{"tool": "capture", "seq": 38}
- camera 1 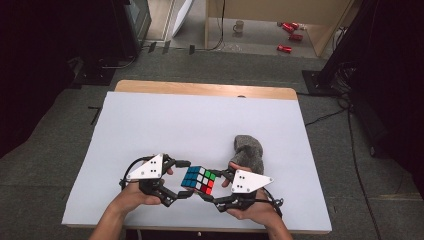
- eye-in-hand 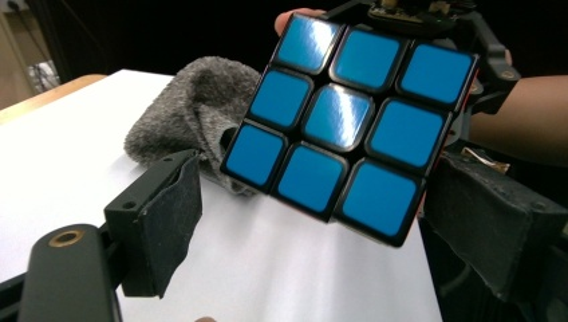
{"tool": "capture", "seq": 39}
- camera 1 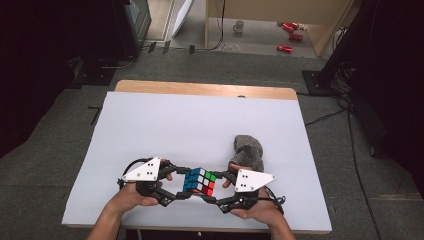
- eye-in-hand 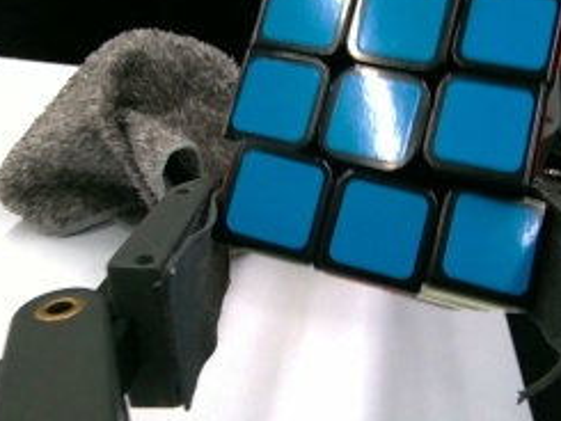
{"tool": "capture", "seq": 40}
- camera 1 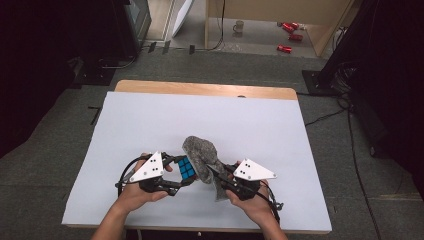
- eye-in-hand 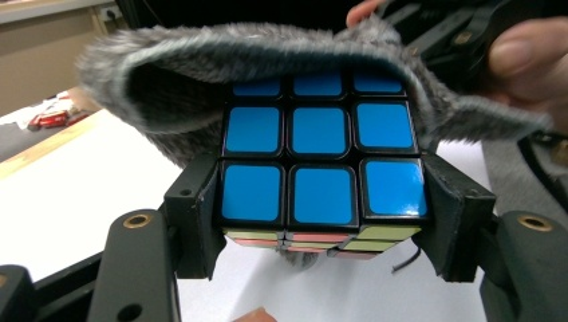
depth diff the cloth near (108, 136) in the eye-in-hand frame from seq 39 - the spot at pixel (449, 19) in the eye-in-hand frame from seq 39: 167 millimetres.
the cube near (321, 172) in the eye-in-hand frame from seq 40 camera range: 86 millimetres.
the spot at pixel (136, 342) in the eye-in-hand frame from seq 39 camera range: 78 millimetres.
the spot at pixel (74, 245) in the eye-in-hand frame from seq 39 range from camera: 301 millimetres.
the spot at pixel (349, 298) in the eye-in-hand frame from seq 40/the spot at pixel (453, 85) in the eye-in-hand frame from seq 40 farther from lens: The spot at pixel (349, 298) in the eye-in-hand frame from seq 40.
